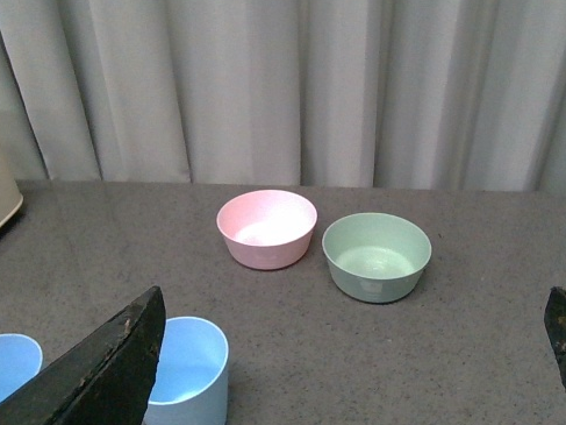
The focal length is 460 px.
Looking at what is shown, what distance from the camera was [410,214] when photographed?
0.638 m

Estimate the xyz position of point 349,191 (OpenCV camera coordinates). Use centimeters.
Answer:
(10.1, -3.2, 69.6)

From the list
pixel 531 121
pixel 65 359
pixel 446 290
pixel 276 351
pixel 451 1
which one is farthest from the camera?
pixel 531 121

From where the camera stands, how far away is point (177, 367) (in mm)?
397

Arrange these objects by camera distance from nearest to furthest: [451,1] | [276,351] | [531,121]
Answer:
1. [276,351]
2. [451,1]
3. [531,121]

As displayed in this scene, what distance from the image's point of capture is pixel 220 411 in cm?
35.4

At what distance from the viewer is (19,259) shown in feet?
1.926

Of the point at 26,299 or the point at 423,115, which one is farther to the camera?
the point at 423,115

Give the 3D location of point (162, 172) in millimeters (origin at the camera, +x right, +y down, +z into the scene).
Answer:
(-188, -62, 733)

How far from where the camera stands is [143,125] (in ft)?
2.243

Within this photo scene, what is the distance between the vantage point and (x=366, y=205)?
0.662 m

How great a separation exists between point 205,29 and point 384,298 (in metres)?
0.412

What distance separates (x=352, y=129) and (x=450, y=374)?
369 millimetres

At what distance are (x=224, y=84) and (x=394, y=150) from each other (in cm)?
27.4

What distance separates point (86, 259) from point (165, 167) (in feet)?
0.662

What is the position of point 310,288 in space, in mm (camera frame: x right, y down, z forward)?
(32, 84, 520)

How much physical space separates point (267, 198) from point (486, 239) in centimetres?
28.9

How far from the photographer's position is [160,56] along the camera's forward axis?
2.069 feet

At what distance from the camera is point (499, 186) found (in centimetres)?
70.8

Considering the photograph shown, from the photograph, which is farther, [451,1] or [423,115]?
[423,115]

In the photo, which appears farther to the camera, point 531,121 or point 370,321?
point 531,121

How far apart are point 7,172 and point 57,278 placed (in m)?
0.183

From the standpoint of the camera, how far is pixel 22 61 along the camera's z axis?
2.058ft
